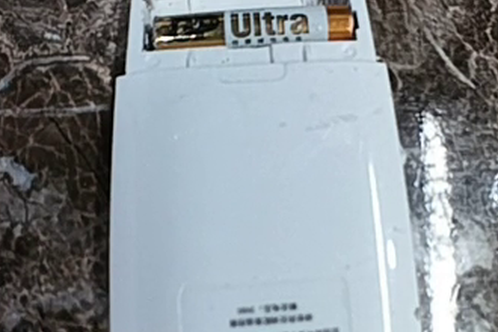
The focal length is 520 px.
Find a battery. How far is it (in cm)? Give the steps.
Position in the image: (257, 27)
Endpoints: (149, 34), (356, 21)
Apparent size = sqrt((356 - 149)**2 + (34 - 21)**2) = 207 px
True size ~ 4.4 cm
Depth = focal length * true size / apparent size = 520 * 4.4 / 207 = 11.1 cm
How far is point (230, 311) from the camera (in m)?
0.09
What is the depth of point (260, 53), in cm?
10.1
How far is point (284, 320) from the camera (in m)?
0.09
